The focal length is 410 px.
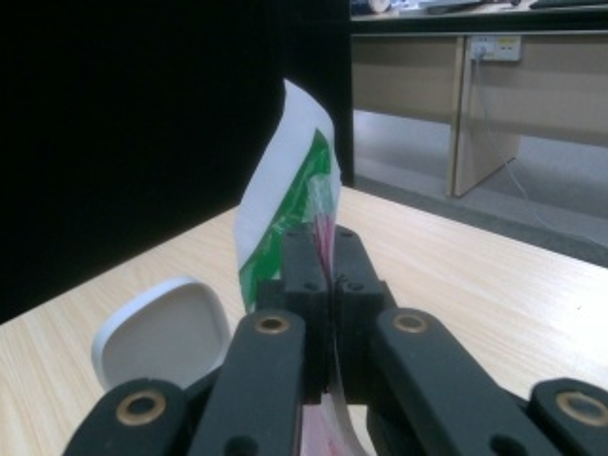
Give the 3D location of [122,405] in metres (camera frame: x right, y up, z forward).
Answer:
(-0.025, -0.024, 0.054)

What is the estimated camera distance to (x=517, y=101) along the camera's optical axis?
1517mm

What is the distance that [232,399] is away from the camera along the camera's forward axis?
2.10 inches

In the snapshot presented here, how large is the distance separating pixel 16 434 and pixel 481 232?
54.2cm

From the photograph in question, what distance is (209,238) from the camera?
1.946 feet

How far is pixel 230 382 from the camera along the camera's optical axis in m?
0.056

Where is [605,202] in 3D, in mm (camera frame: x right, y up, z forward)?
(1172, 100, 1682)

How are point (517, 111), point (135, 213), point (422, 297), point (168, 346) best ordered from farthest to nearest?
1. point (517, 111)
2. point (135, 213)
3. point (422, 297)
4. point (168, 346)

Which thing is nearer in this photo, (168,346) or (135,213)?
(168,346)

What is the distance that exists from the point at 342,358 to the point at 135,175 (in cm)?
89.8

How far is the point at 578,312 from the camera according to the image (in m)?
0.405

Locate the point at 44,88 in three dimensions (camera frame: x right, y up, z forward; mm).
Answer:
(-471, 254, 717)

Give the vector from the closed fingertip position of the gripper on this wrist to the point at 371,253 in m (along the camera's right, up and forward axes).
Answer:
(0.082, -0.025, 0.408)

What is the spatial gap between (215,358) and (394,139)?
2.401m

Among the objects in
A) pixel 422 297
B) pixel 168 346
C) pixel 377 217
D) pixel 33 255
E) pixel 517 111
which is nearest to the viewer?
pixel 168 346

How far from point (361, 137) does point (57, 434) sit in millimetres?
2452

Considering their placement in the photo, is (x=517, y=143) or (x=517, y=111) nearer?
(x=517, y=111)

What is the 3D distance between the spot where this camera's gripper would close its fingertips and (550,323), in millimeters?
374

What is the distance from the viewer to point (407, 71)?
1743 mm

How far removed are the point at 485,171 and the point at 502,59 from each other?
565mm

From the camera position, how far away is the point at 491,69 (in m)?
1.518

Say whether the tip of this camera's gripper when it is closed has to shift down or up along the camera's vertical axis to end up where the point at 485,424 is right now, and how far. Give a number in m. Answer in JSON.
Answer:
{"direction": "down", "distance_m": 0.017}

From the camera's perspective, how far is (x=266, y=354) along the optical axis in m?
0.063

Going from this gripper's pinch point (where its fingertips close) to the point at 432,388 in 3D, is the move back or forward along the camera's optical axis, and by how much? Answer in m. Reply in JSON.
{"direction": "back", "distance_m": 0.056}

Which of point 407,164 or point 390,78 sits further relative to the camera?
point 407,164

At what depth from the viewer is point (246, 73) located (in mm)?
1044

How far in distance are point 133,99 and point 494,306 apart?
77.1cm
